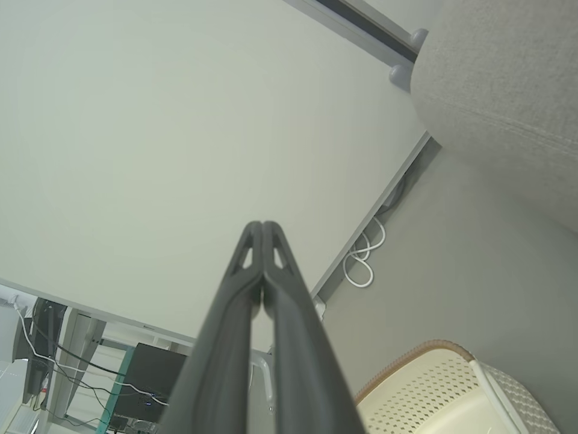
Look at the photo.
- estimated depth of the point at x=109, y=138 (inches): 25.5
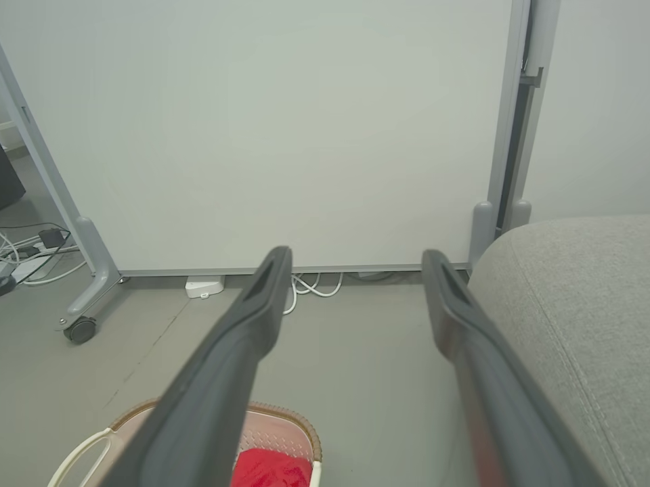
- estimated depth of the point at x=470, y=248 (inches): 29.8
